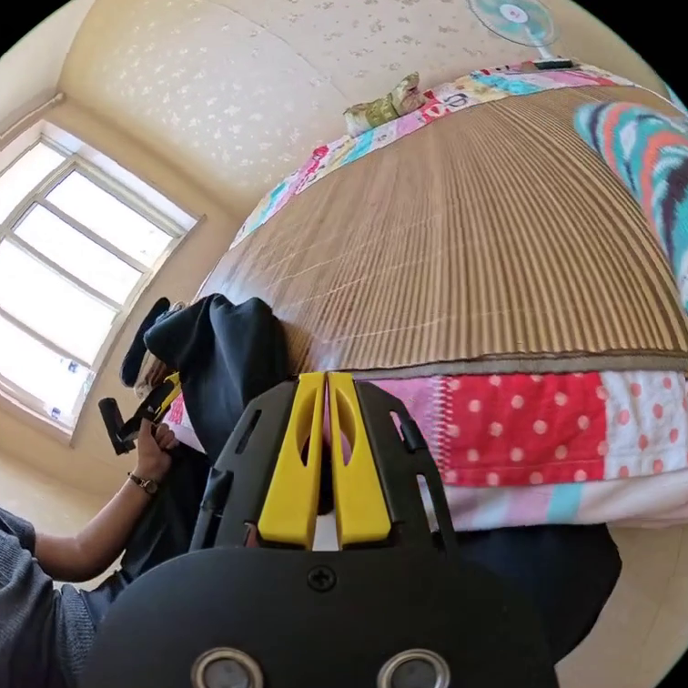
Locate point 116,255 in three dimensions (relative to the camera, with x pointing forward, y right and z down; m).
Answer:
(1.429, -1.695, -0.755)

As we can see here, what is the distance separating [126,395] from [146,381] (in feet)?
3.218

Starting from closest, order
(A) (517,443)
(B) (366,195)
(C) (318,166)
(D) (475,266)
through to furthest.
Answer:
(A) (517,443)
(D) (475,266)
(B) (366,195)
(C) (318,166)

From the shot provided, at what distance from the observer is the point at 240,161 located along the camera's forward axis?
5.282 ft

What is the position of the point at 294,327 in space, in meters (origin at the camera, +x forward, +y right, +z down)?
(0.428, -0.083, -0.029)

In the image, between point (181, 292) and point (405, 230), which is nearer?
point (405, 230)

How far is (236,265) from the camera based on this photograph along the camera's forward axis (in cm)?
102.2

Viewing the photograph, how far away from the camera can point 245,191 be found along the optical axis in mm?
1837

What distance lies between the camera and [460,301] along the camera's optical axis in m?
0.255

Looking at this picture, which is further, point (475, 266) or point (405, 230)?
point (405, 230)

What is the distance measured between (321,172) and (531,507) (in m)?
1.316

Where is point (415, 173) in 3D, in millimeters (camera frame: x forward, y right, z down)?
(496, 163, -378)

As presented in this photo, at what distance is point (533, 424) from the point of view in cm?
15.5

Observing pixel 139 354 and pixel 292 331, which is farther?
pixel 139 354

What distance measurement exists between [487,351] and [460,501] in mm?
125

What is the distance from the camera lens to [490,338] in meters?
0.210

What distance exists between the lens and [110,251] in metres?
1.389

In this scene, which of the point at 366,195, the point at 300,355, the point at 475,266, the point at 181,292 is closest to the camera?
the point at 475,266

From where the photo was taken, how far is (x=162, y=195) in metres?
1.545

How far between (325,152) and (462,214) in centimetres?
141.9

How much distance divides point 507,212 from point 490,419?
0.898 ft

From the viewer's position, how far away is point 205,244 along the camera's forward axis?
1.852 m

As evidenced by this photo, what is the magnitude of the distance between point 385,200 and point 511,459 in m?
0.514
